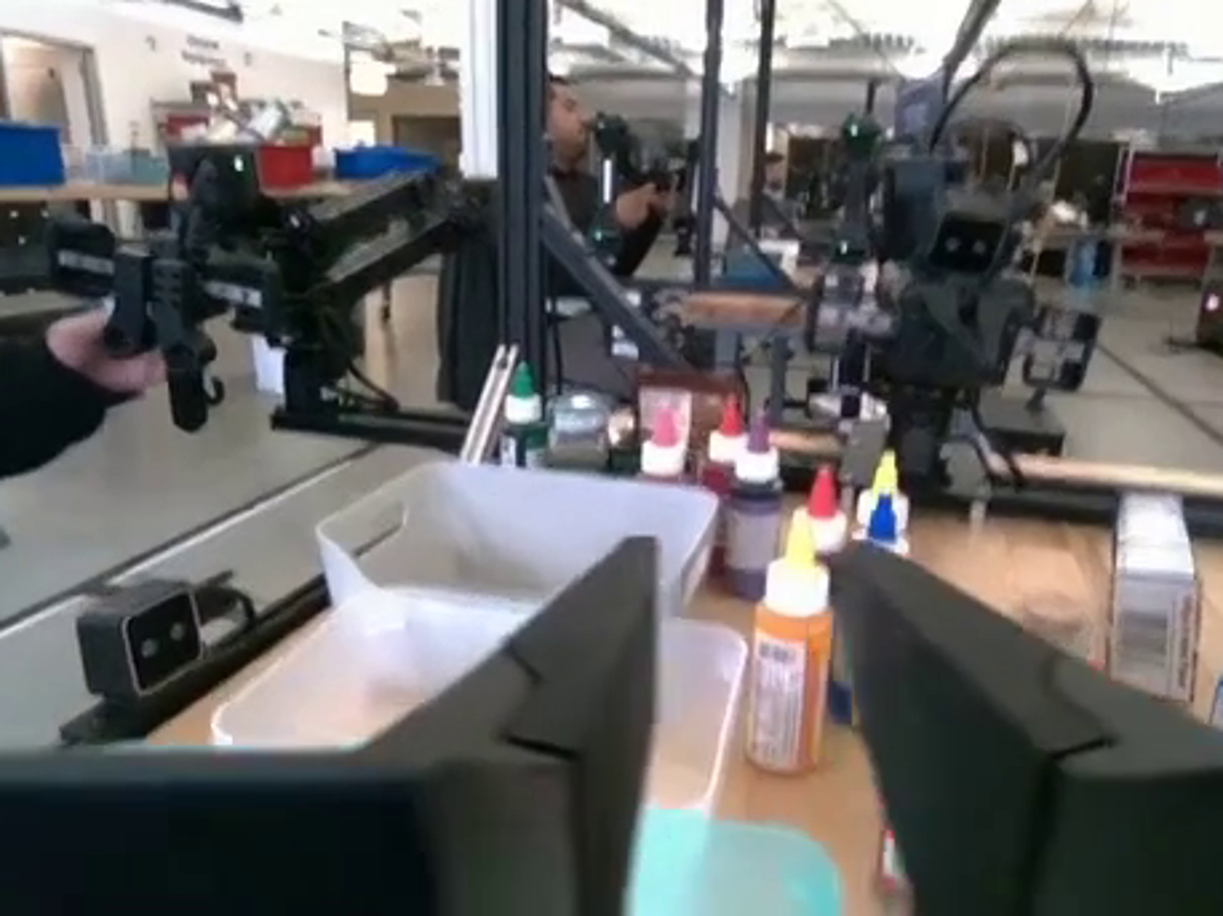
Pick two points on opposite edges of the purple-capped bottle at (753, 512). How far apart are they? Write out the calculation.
True size ≈ 11.7 cm
Edge pixels: (750, 599), (758, 418)
Size in the image = sqrt((758 - 750)^2 + (599 - 418)^2) = 181 px
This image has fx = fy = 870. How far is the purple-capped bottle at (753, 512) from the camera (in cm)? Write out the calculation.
Distance = focal length * true size / size in the image = 870 * 11.7 / 181 = 56.2 cm
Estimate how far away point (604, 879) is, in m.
0.073
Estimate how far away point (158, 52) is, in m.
4.659
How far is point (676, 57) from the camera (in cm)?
433.6
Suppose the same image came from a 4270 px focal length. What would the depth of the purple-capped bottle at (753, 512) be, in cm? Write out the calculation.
Distance = focal length * true size / size in the image = 4270 * 11.7 / 181 = 276.0 cm
